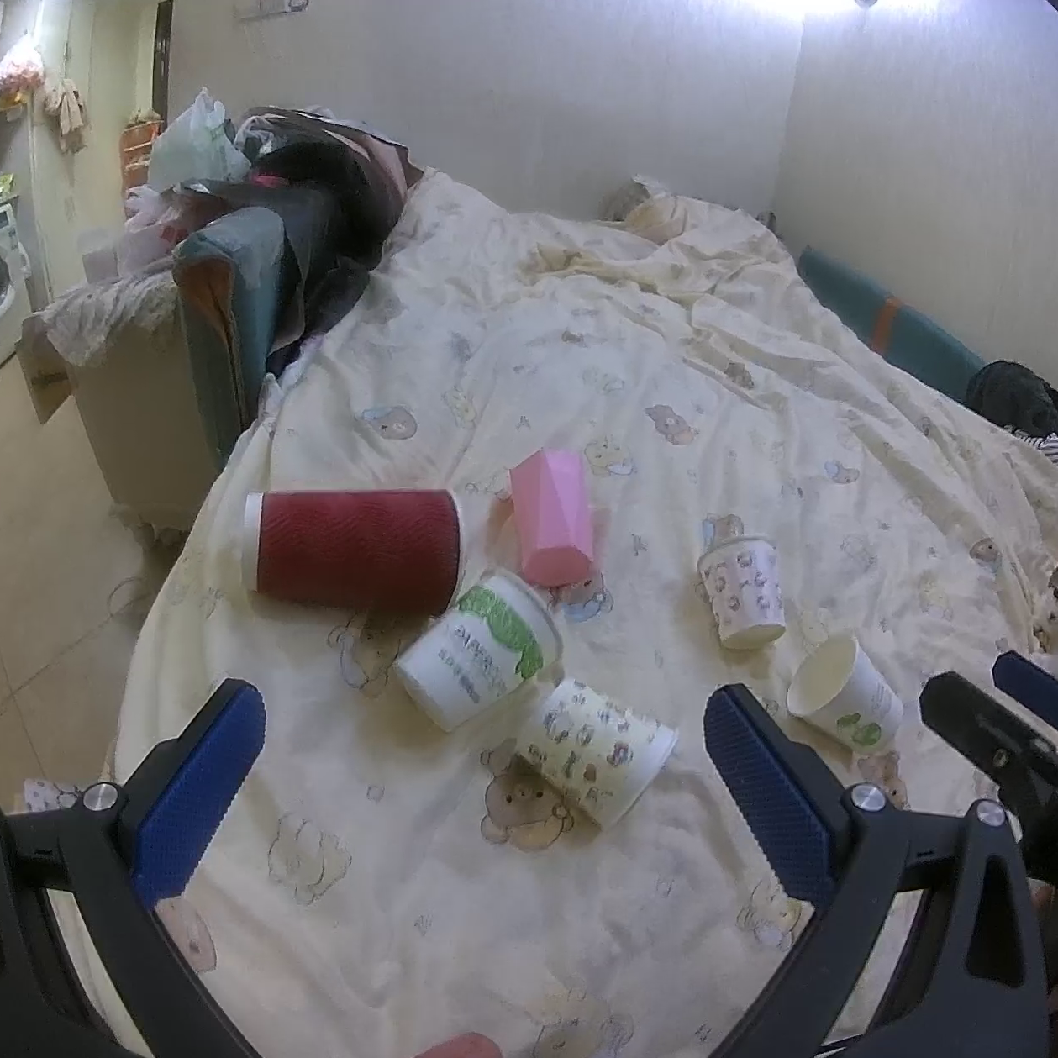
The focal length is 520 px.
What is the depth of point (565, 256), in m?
1.075
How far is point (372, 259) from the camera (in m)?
0.957
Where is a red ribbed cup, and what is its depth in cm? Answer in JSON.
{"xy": [351, 550], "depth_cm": 28.9}
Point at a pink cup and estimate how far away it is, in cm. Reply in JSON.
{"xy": [552, 508], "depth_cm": 38.0}
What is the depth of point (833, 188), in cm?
107.9
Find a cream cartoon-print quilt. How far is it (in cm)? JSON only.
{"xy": [388, 892], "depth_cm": 21.4}
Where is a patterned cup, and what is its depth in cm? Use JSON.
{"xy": [739, 572], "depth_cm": 35.2}
